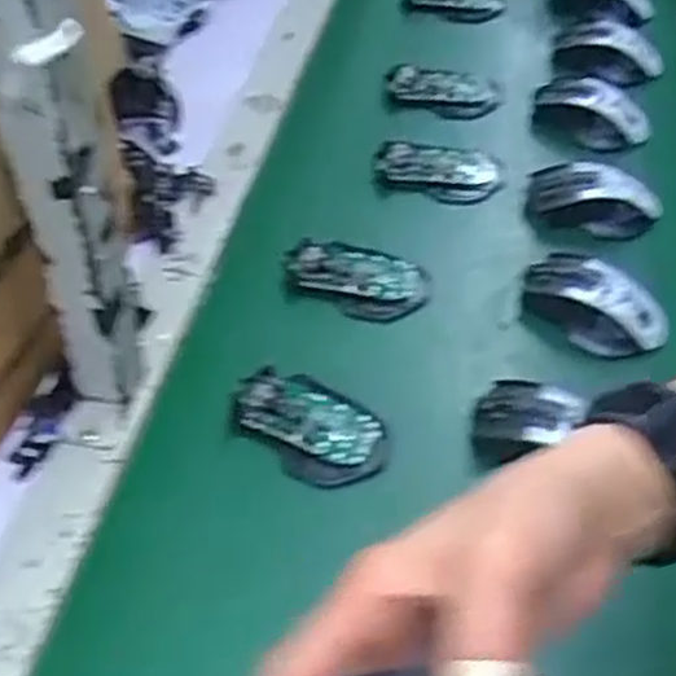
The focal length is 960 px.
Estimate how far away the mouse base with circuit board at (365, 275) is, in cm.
78.0
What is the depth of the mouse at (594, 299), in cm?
75.3
